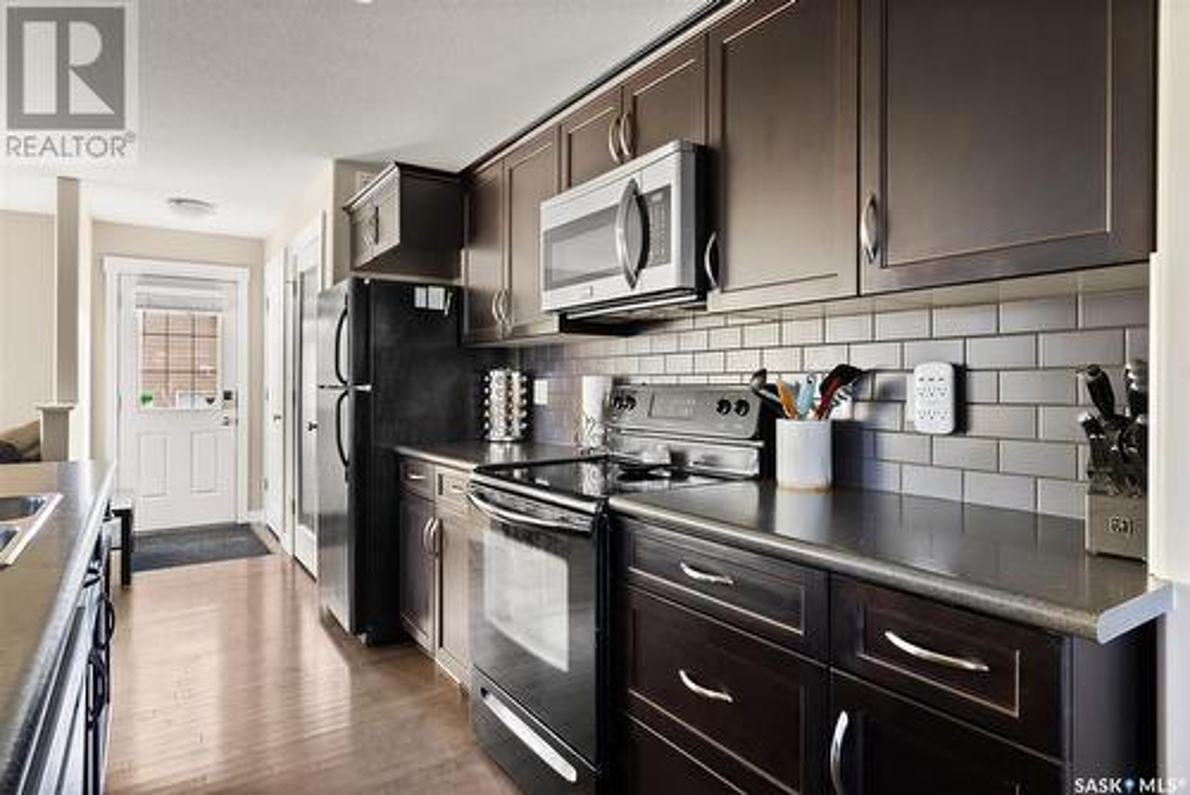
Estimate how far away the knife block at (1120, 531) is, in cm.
109.0
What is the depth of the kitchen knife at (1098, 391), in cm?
114.2
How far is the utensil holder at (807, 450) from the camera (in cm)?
176.0
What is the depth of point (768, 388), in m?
1.97
